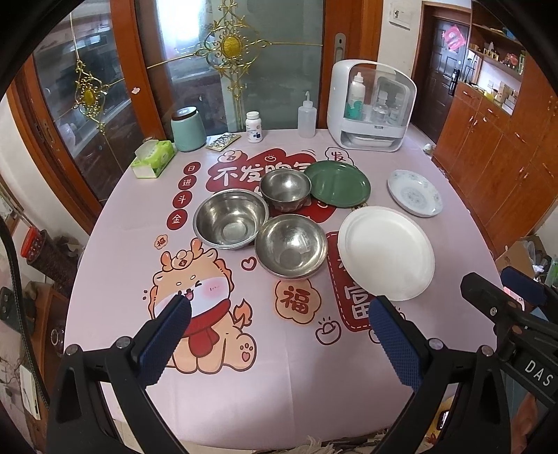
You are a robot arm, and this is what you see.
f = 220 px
Operator: Find the distance between the large bowl at (230, 218) and the camera.
Options: 26.5 cm | 15.1 cm | 46.5 cm | 8.6 cm
Robot: 46.5 cm
Operator: distance camera the spot at pixel (158, 121)
Options: 63.0 cm | 137.6 cm
Robot: 63.0 cm
Operator: What distance is the small bowl at (285, 190) from the camera at?
Options: 47.7 cm | 33.2 cm
Robot: 47.7 cm
